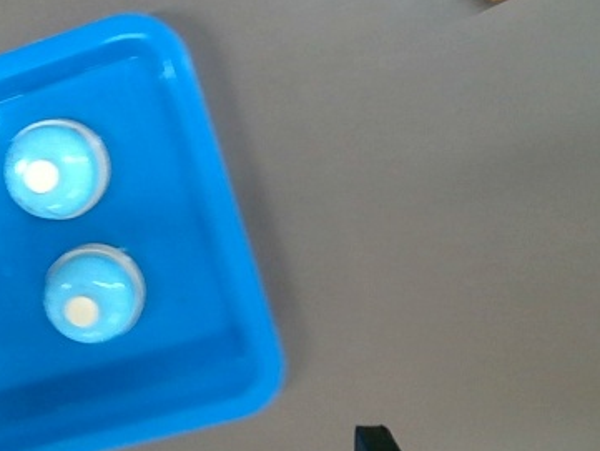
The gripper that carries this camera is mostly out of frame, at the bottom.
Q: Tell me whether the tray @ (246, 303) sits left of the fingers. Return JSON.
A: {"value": false}
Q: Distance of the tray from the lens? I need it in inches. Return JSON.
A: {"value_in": 15.8}
